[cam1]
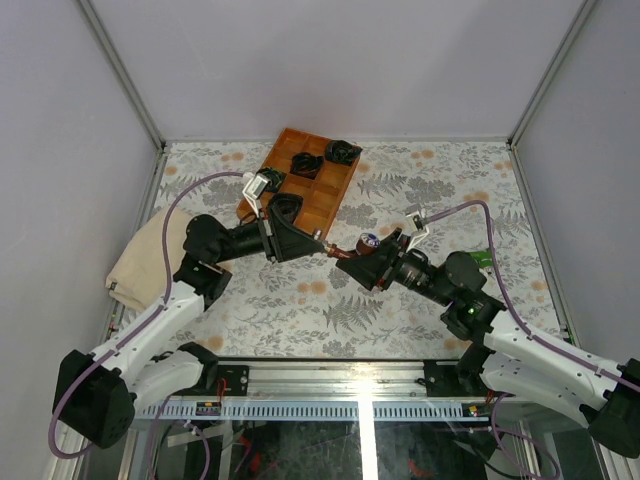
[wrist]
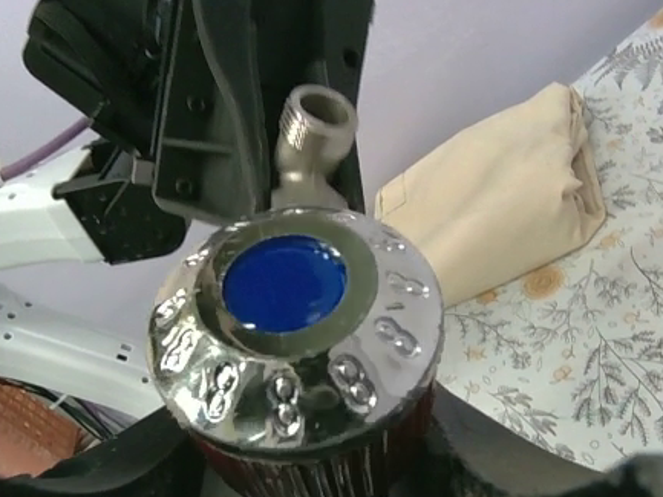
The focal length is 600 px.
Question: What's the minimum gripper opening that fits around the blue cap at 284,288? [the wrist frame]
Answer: 18 mm

